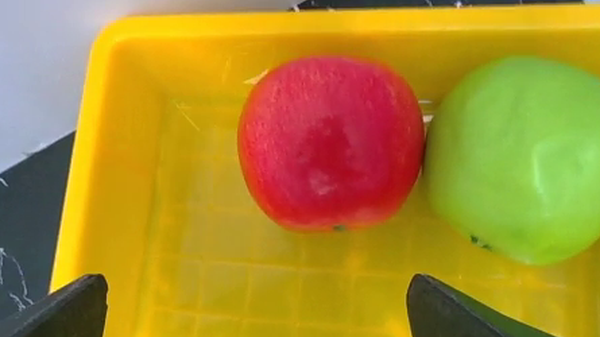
- Turned a quarter turn clockwise, would the lime green fruit @ (535,159) sit above the bright red fruit @ (329,126) in the picture?
- no
- Were this image turned on its side clockwise, would the bright red fruit @ (329,126) be shown above or below the lime green fruit @ (535,159)?
- above
